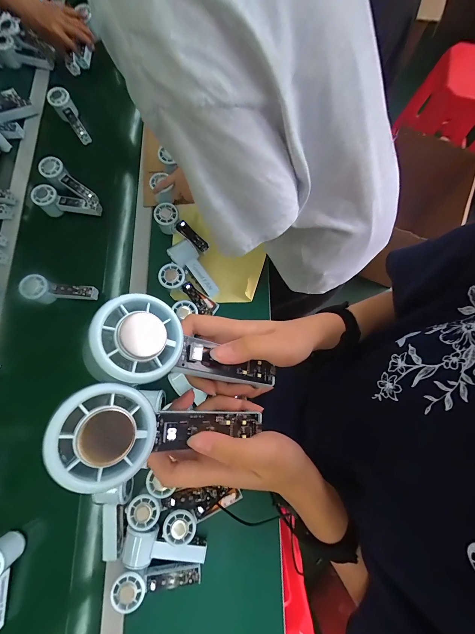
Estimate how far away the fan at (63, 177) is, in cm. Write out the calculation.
Edges: (45, 156), (93, 203)
Actual size ≈ 17.2 cm
Apparent size = sqrt((93 - 45)^2 + (203 - 156)^2) = 67 px
Focal length ≈ 280 px
Distance from the camera = focal length * actual size / apparent size = 280 * 17.2 / 67 = 71.9 cm
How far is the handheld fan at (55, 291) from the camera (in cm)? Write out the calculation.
Edges: (19, 283), (97, 300)
Actual size ≈ 18.6 cm
Apparent size = sqrt((97 - 19)^2 + (300 - 283)^2) = 80 px
Distance from the camera = focal length * actual size / apparent size = 280 * 18.6 / 80 = 65.1 cm
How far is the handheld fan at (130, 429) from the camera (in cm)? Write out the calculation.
Edges: (62, 488), (259, 413)
Actual size ≈ 15.0 cm
Apparent size = sqrt((259 - 62)^2 + (488 - 413)^2) = 211 px
Distance from the camera = focal length * actual size / apparent size = 280 * 15.0 / 211 = 19.9 cm
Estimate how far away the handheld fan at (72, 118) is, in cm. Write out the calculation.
Edges: (49, 89), (91, 142)
Actual size ≈ 18.6 cm
Apparent size = sqrt((91 - 49)^2 + (142 - 89)^2) = 68 px
Distance from the camera = focal length * actual size / apparent size = 280 * 18.6 / 68 = 76.6 cm
